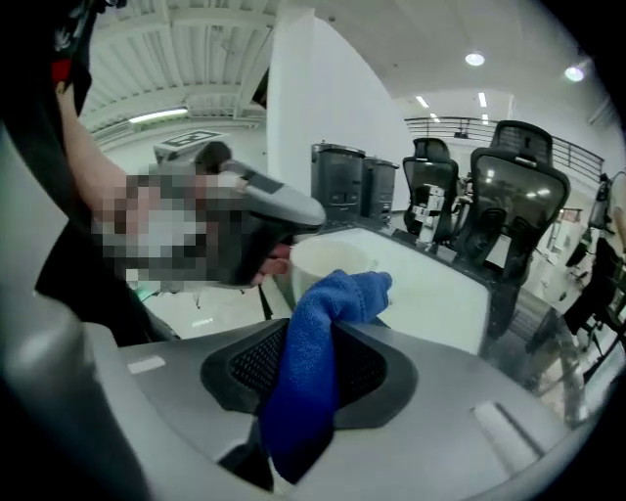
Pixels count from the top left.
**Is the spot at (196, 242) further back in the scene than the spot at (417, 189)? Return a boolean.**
false

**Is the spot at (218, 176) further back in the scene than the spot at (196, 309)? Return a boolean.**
false

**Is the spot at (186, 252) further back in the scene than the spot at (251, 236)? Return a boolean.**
false

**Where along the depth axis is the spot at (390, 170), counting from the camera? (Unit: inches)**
65.9 inches

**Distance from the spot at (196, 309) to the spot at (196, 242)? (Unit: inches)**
57.0 inches

